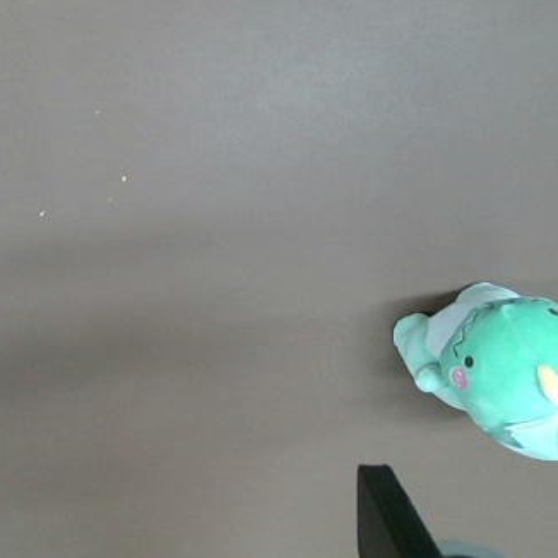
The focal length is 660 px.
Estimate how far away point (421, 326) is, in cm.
57.8
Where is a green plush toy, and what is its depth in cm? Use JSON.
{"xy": [504, 356], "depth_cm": 43.9}
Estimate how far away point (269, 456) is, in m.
0.631
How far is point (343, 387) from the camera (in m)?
0.620
